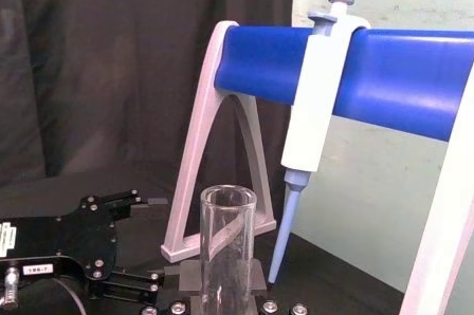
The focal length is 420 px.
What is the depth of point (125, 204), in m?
0.37
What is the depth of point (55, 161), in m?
0.76
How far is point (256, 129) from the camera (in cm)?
52.3
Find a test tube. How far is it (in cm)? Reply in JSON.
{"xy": [225, 197], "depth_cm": 14.3}
